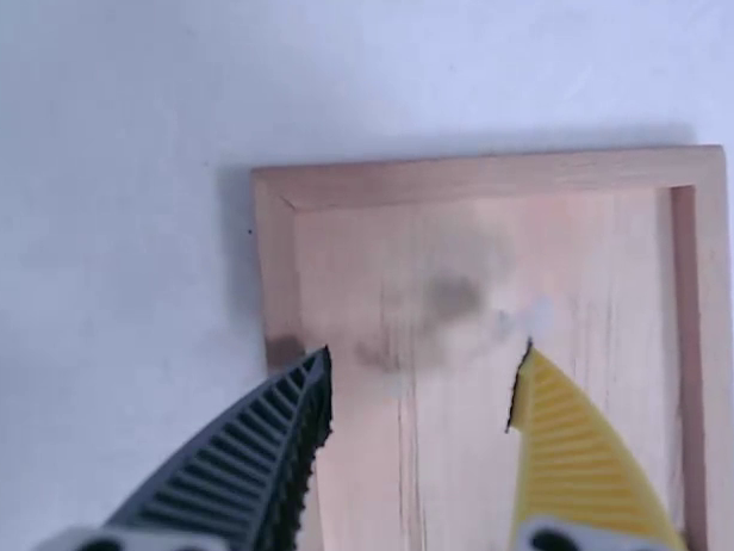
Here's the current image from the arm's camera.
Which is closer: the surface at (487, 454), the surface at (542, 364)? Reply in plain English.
The surface at (542, 364) is closer to the camera.

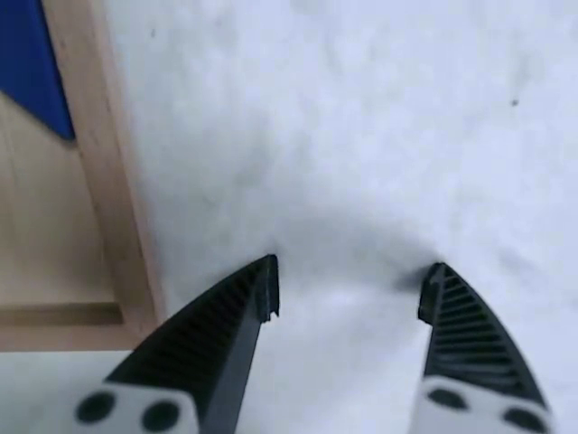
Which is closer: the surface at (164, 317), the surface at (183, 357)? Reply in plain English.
The surface at (183, 357) is closer to the camera.

